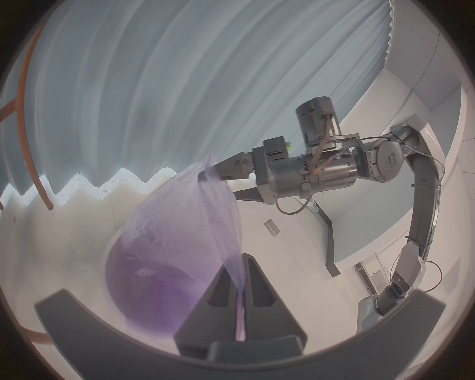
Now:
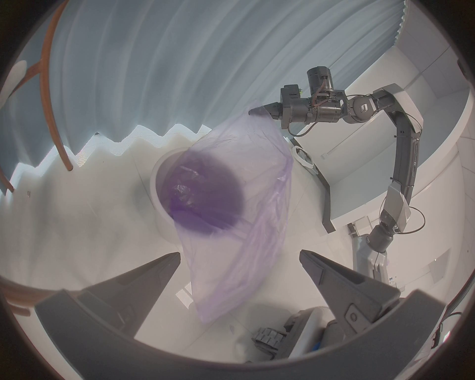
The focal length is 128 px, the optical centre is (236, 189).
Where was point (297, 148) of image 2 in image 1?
hidden
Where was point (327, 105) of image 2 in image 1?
[334, 164]
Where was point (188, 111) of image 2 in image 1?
[176, 155]
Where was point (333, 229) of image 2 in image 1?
[338, 273]
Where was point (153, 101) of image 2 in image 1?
[135, 145]
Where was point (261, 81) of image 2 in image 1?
[255, 121]
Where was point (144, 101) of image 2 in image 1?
[127, 144]
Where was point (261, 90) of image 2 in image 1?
[255, 131]
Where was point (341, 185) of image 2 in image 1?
[343, 221]
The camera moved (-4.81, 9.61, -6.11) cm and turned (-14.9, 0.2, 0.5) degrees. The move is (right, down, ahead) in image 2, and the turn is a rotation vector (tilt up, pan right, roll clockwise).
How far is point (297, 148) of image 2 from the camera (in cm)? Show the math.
Match in image 1: hidden, so can't triangulate
Depth by eye ≈ 178.7 cm
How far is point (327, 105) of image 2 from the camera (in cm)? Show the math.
Match in image 1: (334, 164)
Lens distortion: too large to triangulate
Depth by eye ≈ 19.5 cm
